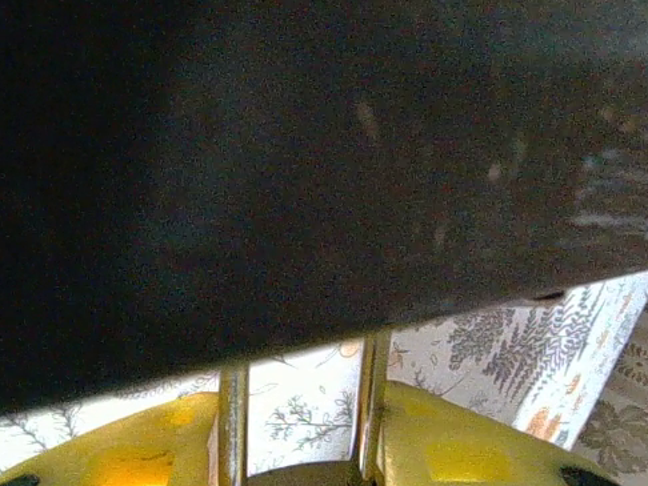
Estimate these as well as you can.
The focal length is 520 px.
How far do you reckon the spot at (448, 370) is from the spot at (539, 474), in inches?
around 7.3 inches

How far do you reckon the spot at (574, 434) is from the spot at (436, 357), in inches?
around 12.3 inches

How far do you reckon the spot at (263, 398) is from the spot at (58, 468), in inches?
around 3.9 inches

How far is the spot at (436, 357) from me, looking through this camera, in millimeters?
around 232 millimeters

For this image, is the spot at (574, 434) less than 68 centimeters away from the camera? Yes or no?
yes

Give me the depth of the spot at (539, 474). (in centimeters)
around 6.5 centimeters

